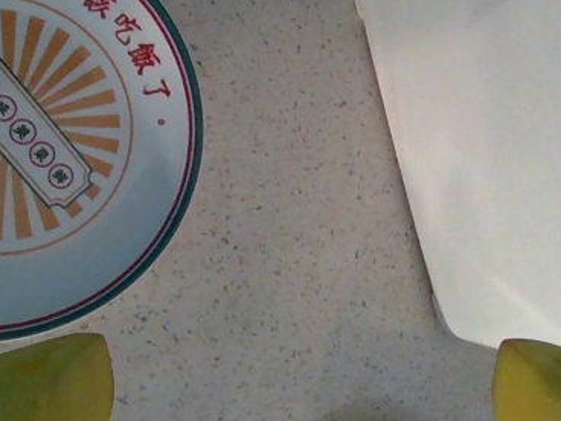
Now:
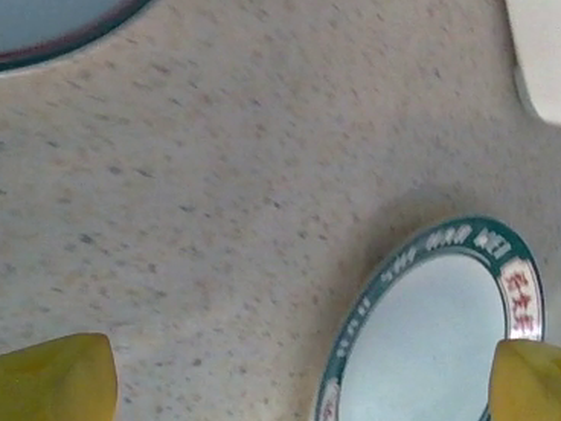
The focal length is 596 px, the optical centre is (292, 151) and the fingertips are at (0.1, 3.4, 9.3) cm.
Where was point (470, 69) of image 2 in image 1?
[393, 298]
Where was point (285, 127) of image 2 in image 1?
[237, 357]
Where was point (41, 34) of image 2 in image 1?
[58, 303]
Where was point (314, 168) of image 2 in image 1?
[261, 390]
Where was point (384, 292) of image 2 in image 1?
out of view
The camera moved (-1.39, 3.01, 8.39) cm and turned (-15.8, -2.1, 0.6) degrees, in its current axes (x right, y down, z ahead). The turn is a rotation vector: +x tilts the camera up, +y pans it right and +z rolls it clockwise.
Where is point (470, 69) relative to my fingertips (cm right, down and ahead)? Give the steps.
Same point in image 1: (393, 298)
Lens distortion: small
Without the rotation = (393, 298) rotated by (15.8, 2.1, -0.6) degrees = (413, 130)
Disparity in y = 130 - 69 = 61 px
Pixels from centre = 130 - 151 = -21 px
Depth = (focal length × move down - pixels from centre × move ahead) / disparity = (596 × 3.01 - (-21) × 8.39) / 61 = (1793.96 - (-176.19)) / 61 = 1970.15 / 61 = 32.3 cm
Right of the camera = (x - centre x) × depth / focal length = (470 - 292) × 32.3 / 596 = 9.6 cm
Down from the camera = (y - centre y) × depth / focal length = (69 - 151) × 32.3 / 596 = -4.4 cm
From the fingertips = (right, down, depth) - fingertips = (9.6, -4.4, 32.3) - (0.1, 3.4, 9.3) = (9.5, -7.8, 23.0) cm
Would the fingertips close on that exact spot? no
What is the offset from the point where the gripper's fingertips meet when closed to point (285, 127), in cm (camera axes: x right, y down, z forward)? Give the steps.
Same point in image 1: (237, 357)
Lens distortion: small
Without the rotation = (237, 357) rotated by (15.8, 2.1, -0.6) degrees = (263, 185)
Disparity in y = 185 - 127 = 58 px
Pixels from centre = 185 - 151 = 34 px
Depth = (focal length × move down - pixels from centre × move ahead) / disparity = (596 × 3.01 - 34 × 8.39) / 58 = (1793.96 - 285.26) / 58 = 1508.7 / 58 = 26.0 cm
Right of the camera = (x - centre x) × depth / focal length = (285 - 292) × 26.0 / 596 = -0.3 cm
Down from the camera = (y - centre y) × depth / focal length = (127 - 151) × 26.0 / 596 = -1.0 cm
From the fingertips = (right, down, depth) - fingertips = (-0.3, -1.0, 26.0) - (0.1, 3.4, 9.3) = (-0.4, -4.4, 16.7) cm
Would the fingertips close on that exact spot? no
